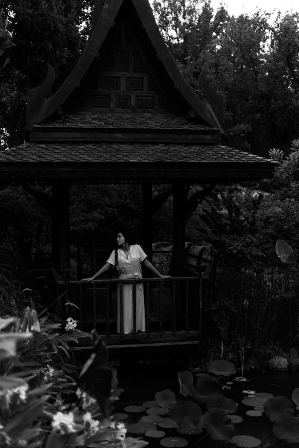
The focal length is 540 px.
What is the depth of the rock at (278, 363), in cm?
761.3
